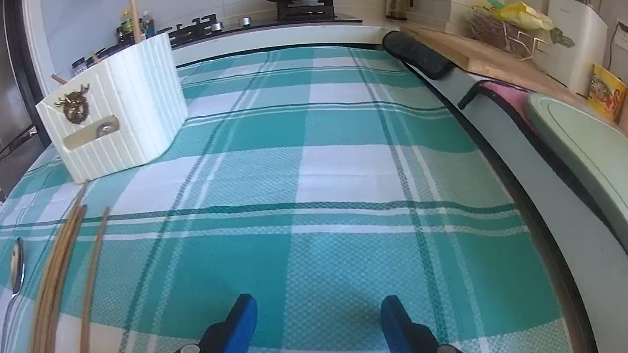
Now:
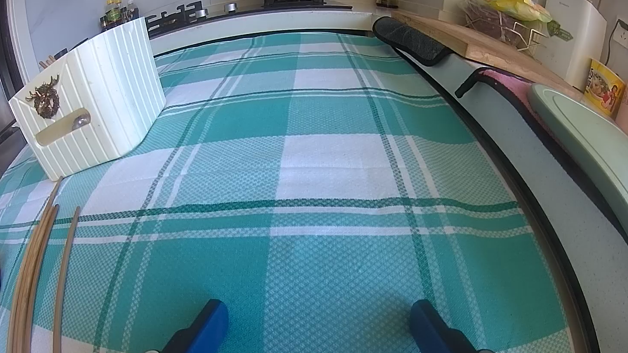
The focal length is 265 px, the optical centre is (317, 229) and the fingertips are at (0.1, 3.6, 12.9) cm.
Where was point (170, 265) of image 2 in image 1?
[200, 258]
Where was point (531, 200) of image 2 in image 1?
[528, 202]
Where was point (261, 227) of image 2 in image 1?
[283, 226]
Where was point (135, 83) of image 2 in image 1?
[161, 94]
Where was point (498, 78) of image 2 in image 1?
[496, 90]
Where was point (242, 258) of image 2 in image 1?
[266, 251]
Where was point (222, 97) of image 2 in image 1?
[243, 110]
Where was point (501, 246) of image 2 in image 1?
[498, 244]
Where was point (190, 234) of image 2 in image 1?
[218, 232]
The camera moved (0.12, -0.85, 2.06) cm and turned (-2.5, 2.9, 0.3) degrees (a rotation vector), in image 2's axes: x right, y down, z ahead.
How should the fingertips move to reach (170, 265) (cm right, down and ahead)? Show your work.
Match in image 1: (200, 258)
Lens distortion: too large to triangulate
Depth ≈ 13.2 cm
Right of the camera ≈ -8.3 cm
Down from the camera ≈ 2.1 cm
From the fingertips = (right, down, depth) − fingertips = (-8.3, 2.1, 13.2) − (0.1, 3.6, 12.9) = (-8.4, -1.5, 0.3) cm
Between the fingers? no
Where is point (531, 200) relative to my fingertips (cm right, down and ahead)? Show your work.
Match in image 1: (528, 202)
Lens distortion: noticeable, but triangulation still works here
Corrected for the turn = (528, 202) rotated by (2.5, -2.9, -0.3) degrees = (508, 190)
Shift in x = 508 − 531 = -23 px
Pixels from centre = 508 − 317 = 191 px
Depth = (focal length × move right − pixels from centre × move ahead) ÷ shift = (265 × 0.12 − 191 × 2.06) ÷ (-23) = (31.8 − 393.46) ÷ (-23) = -361.66 ÷ (-23) = 15.7 cm
Right of the camera ≈ 16.8 cm
Down from the camera ≈ -2.3 cm
From the fingertips = (right, down, depth) − fingertips = (16.8, -2.3, 15.7) − (0.1, 3.6, 12.9) = (16.7, -5.9, 2.8) cm
Between the fingers? no
